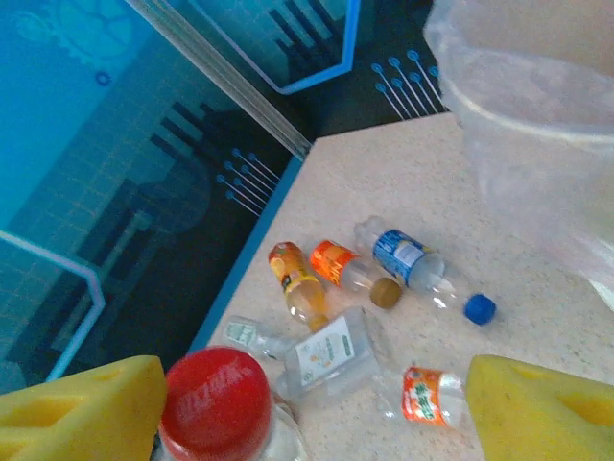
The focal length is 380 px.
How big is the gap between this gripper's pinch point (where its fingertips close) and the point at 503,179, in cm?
12.8

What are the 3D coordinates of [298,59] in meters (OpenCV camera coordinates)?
(-0.018, -0.332, 0.708)

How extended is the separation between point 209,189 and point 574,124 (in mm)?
780

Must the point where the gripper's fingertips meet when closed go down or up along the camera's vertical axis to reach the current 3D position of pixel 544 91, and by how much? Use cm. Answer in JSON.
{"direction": "up", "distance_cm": 9.4}

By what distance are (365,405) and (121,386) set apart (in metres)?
0.447

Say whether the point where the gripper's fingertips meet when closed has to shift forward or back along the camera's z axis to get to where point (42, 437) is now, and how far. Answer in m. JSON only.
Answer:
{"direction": "back", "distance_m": 0.036}

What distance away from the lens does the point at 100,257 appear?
0.717 m

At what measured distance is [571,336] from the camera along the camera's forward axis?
360 mm

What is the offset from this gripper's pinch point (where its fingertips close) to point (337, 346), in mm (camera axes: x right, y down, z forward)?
(35, 108, 387)

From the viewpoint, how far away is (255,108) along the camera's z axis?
0.880 metres

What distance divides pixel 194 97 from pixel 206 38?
122 mm

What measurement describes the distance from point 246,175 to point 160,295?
0.334 meters

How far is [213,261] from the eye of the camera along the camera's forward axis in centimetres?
86.2

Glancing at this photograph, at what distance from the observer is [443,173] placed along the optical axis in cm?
58.3

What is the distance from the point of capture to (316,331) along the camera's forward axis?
0.519 metres

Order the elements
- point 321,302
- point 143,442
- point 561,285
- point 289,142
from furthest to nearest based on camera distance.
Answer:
point 289,142 → point 321,302 → point 561,285 → point 143,442

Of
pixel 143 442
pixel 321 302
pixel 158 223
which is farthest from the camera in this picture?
pixel 158 223

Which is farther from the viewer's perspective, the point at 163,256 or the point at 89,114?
the point at 163,256

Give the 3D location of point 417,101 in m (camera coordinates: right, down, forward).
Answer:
(0.193, -0.235, 0.662)

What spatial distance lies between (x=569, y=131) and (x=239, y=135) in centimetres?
81.1

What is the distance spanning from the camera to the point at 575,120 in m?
0.151

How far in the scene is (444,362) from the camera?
42.9cm

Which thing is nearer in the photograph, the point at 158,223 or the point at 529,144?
the point at 529,144

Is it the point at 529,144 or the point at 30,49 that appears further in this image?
the point at 30,49

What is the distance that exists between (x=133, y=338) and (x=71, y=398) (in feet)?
2.573

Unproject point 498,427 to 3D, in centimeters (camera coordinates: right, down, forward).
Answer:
(4.0, 4.1, 7.9)

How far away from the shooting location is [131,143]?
2.423 feet
